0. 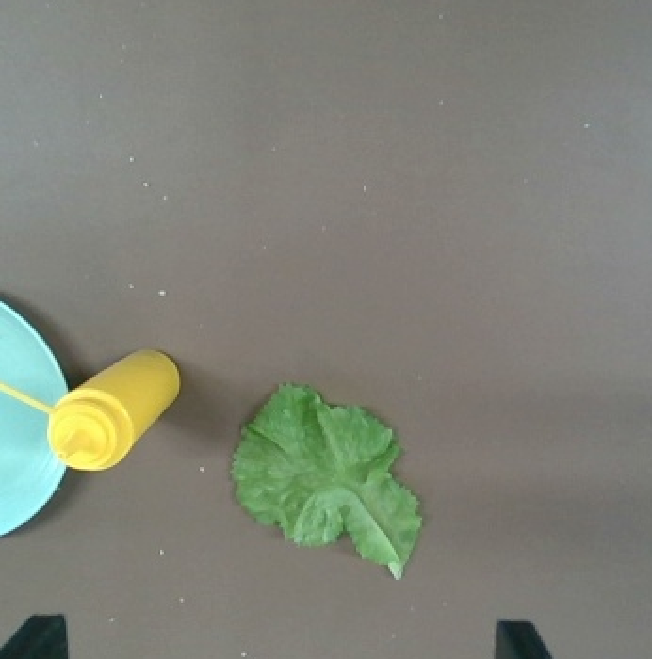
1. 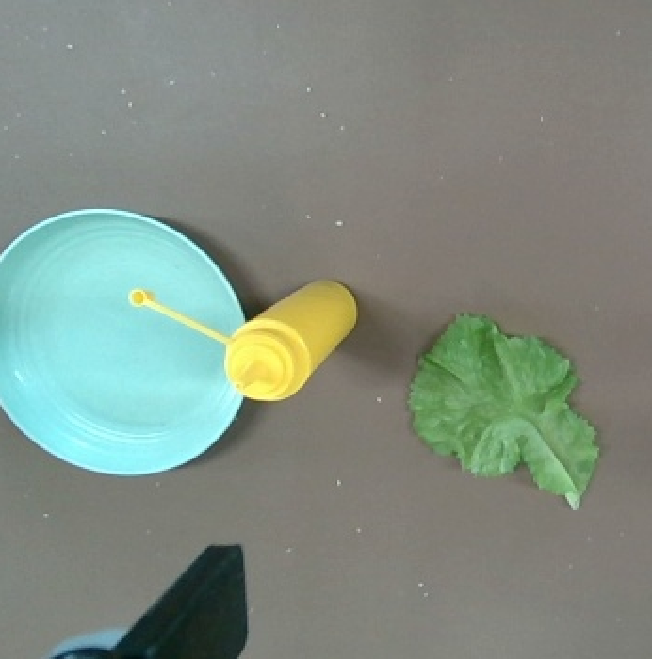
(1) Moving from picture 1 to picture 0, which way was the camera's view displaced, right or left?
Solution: right
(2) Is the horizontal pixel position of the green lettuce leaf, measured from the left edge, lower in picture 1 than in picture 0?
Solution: no
